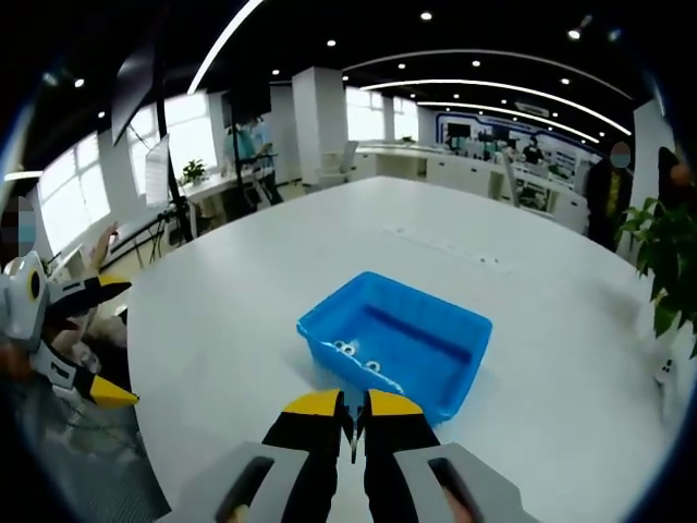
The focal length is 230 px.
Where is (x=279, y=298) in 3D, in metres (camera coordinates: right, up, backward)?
(-0.110, -0.030, -0.340)

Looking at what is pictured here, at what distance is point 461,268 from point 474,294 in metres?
0.073

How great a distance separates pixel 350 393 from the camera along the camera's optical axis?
0.688 feet

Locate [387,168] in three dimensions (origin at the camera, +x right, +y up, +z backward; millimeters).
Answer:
(515, 1594, -3039)

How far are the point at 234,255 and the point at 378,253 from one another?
31.4 cm

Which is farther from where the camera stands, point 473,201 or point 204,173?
point 204,173

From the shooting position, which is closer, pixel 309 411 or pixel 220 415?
pixel 309 411

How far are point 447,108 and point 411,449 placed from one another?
6.988 meters

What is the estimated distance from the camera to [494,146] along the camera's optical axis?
3634 mm

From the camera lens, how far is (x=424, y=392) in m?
0.202

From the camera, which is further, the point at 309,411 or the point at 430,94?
the point at 430,94

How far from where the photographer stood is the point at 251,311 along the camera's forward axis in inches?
12.49

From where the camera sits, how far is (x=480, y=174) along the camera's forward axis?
198.7cm

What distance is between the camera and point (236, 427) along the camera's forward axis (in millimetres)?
172

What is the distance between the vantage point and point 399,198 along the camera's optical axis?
29.05 inches

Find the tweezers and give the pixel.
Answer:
(354, 437)

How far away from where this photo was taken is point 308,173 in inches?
153.57

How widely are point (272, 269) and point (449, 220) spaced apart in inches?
18.21

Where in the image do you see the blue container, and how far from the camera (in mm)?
(467, 328), 221 mm
